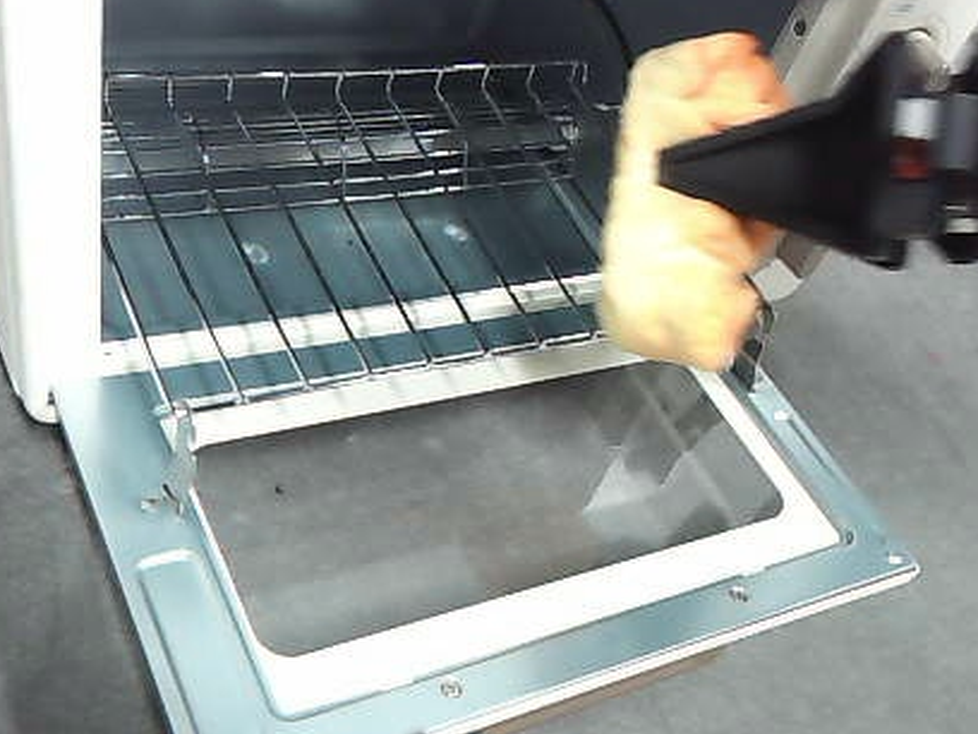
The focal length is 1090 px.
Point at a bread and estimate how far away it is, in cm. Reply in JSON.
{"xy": [691, 197], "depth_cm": 36.7}
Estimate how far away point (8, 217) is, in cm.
31.5
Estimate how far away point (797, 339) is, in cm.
56.6
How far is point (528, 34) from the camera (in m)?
0.547
